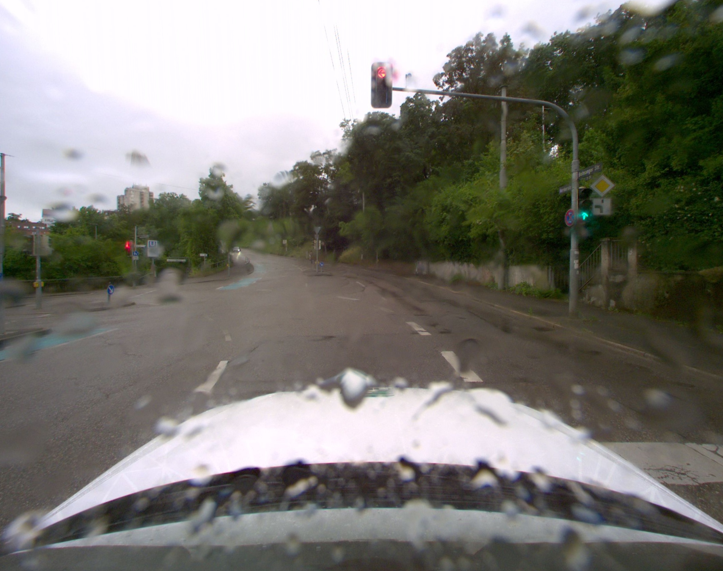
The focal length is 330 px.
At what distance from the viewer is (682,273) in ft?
23.8

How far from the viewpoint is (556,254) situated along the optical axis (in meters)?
12.6

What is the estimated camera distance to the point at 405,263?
32468mm

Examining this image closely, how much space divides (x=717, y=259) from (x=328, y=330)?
8328 millimetres

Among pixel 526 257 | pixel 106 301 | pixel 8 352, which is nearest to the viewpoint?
pixel 8 352

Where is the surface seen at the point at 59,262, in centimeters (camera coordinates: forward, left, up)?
(2271, 2101, 160)

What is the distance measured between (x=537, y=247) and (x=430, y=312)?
5.82 m

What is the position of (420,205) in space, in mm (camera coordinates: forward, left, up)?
(24697, -4559, 6075)

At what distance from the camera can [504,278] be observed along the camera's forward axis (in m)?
15.1

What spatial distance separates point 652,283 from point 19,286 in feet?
107

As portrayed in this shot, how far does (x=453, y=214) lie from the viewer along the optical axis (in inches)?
772

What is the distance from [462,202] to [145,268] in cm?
2903

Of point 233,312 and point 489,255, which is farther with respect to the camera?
point 489,255

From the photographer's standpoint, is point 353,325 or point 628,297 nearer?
point 353,325

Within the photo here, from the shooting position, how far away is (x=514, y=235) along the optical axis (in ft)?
45.0

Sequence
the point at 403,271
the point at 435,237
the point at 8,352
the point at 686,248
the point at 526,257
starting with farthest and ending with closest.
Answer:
the point at 403,271, the point at 435,237, the point at 526,257, the point at 686,248, the point at 8,352

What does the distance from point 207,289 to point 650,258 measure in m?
20.2

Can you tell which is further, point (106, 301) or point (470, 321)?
point (106, 301)

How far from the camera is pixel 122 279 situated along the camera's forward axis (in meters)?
25.4

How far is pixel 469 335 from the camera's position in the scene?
7.00 meters

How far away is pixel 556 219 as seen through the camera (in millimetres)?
10817

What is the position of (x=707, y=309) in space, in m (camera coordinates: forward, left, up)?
(6.77, -7.14, -0.48)

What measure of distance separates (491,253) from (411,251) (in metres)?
14.6
